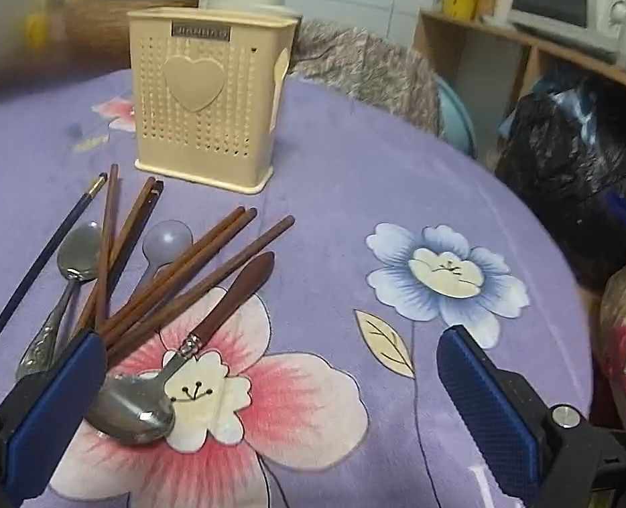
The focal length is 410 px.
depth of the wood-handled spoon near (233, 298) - 25.4 centimetres
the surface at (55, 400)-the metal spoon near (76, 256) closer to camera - The surface at (55, 400)
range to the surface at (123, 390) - 17.4 centimetres
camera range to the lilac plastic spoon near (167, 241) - 27.4 centimetres
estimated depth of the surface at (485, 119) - 119.4 centimetres
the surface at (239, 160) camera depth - 35.3 centimetres
